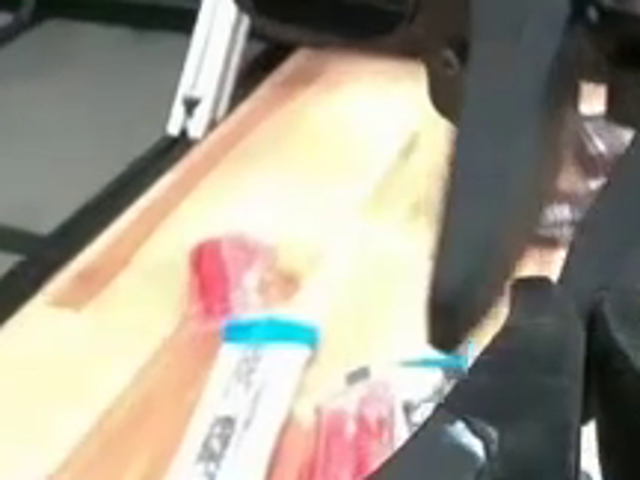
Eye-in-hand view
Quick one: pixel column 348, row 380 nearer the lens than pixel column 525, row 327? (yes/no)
no
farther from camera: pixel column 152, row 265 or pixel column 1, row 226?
pixel column 1, row 226
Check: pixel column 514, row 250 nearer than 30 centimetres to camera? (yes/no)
yes
